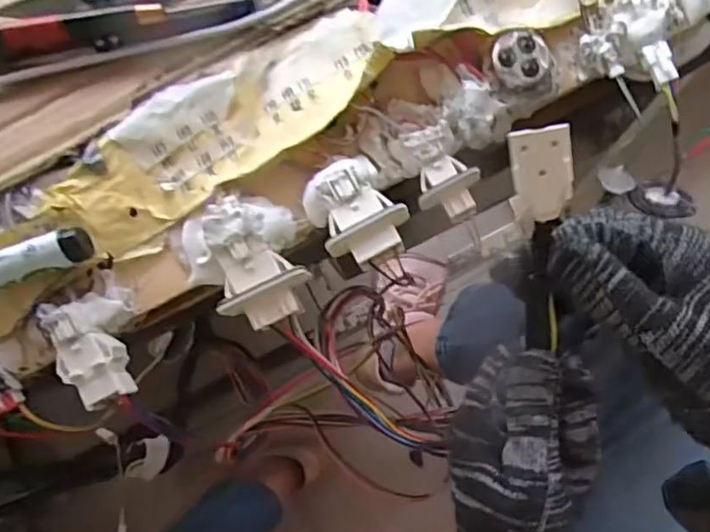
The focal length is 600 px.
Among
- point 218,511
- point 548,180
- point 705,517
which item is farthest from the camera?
point 218,511

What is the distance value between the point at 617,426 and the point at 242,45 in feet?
1.179

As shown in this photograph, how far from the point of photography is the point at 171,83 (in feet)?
1.037

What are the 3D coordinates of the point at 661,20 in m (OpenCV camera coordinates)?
(0.153, -0.121, 0.294)

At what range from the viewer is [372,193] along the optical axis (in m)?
0.289

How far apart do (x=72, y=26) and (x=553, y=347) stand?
267 mm

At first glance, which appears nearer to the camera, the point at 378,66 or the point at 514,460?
the point at 514,460

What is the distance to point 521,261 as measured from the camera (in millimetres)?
254

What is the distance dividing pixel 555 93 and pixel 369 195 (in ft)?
0.357

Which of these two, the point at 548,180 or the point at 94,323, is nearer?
the point at 548,180

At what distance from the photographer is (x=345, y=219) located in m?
0.287

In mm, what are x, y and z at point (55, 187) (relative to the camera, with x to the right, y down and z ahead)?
(-136, -35, 311)

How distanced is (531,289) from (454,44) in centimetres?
13.0

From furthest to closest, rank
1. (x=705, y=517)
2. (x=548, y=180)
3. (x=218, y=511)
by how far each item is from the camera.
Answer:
(x=218, y=511)
(x=705, y=517)
(x=548, y=180)

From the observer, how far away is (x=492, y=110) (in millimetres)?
290

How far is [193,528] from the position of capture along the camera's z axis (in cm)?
75.9

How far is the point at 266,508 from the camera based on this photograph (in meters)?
0.882

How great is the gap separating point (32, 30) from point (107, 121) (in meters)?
0.049

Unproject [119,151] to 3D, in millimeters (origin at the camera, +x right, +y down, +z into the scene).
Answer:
(-108, -52, 311)

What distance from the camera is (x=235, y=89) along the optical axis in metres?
0.307

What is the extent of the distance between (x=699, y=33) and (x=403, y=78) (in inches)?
6.47

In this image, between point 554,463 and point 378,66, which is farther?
point 378,66

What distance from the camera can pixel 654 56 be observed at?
29.1cm
